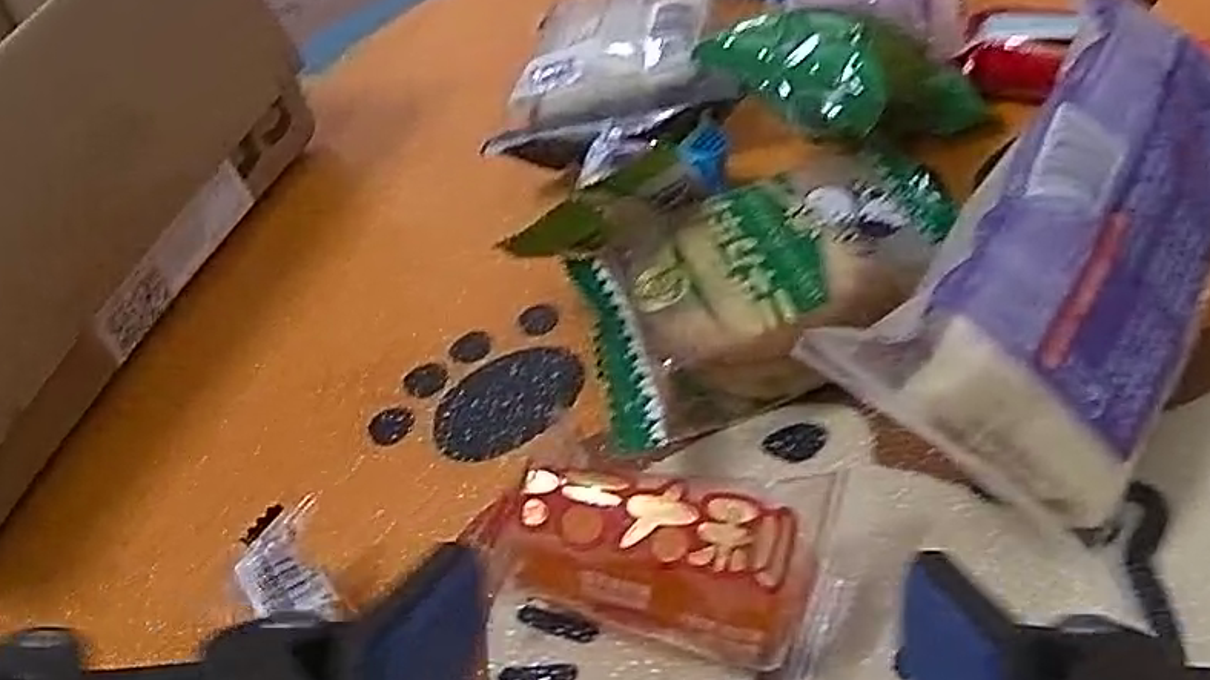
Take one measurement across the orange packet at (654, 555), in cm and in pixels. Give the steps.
Real span ~ 2.9 cm
Opposite edges: (651, 641), (657, 474)
Span in the image = sqrt((657 - 651)**2 + (641 - 474)**2) = 167 px
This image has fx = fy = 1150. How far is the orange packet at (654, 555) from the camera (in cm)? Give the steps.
Depth = focal length * real span / span in the image = 1150 * 2.9 / 167 = 20.0 cm
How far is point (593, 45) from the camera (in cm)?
31.2
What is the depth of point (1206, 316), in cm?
21.5
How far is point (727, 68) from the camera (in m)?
0.274
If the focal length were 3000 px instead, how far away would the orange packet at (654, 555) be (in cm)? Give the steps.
Depth = focal length * real span / span in the image = 3000 * 2.9 / 167 = 52.1 cm
